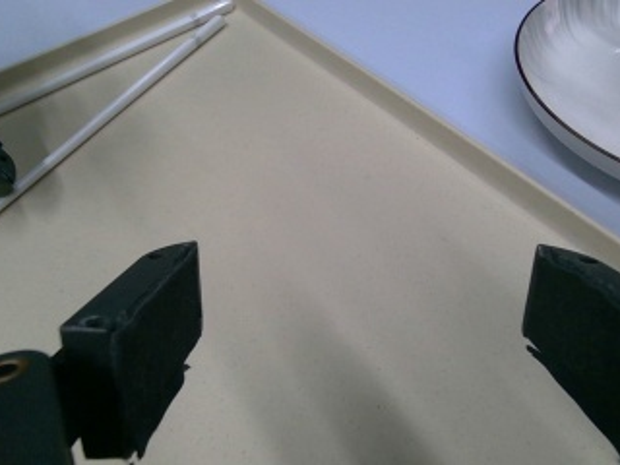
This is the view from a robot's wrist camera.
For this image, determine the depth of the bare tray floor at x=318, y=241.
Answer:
Approx. 19 centimetres
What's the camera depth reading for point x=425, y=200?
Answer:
Approx. 20 centimetres
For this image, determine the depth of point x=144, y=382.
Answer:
Approx. 7 centimetres
